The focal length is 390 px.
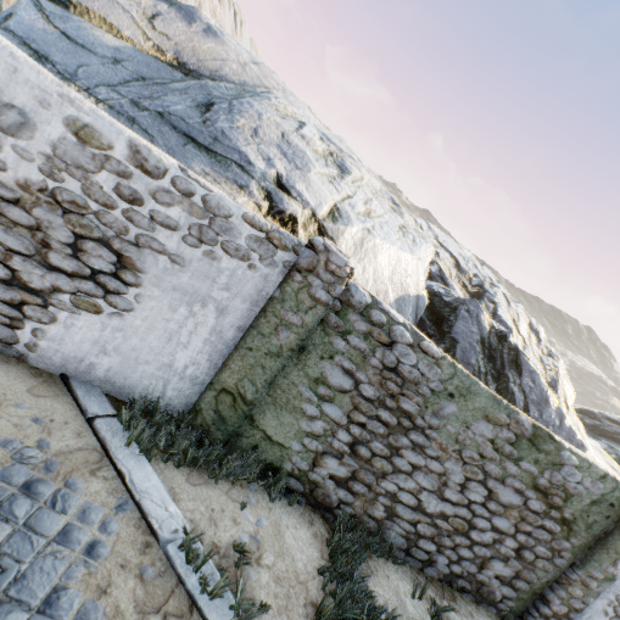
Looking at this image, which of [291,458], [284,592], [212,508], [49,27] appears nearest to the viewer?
[284,592]

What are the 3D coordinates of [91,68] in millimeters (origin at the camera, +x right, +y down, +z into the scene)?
(-3226, -3594, 6225)

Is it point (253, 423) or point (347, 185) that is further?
point (347, 185)

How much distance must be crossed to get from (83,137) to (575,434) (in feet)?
31.7

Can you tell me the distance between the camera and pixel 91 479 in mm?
4047

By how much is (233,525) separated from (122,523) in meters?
1.26

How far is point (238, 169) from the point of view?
19.3ft

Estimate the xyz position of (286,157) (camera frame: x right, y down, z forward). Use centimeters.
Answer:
(-37, -259, 678)

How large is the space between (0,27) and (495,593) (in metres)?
11.1

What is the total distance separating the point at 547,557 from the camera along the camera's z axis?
5788mm

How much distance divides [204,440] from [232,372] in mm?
987

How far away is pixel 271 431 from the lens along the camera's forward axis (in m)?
5.44

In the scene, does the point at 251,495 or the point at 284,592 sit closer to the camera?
the point at 284,592

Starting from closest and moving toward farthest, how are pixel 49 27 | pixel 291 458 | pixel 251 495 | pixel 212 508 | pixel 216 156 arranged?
pixel 212 508 < pixel 251 495 < pixel 291 458 < pixel 216 156 < pixel 49 27

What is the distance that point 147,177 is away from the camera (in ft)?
14.5

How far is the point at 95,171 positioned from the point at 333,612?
17.2 feet

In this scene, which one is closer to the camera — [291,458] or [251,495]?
[251,495]

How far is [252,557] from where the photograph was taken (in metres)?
4.34

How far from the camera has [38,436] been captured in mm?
4122

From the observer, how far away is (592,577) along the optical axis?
5.68 m

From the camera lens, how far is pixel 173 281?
485 centimetres

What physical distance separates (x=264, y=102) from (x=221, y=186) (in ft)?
11.2

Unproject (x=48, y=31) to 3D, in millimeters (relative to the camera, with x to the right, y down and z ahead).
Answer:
(-3879, -4158, 6295)
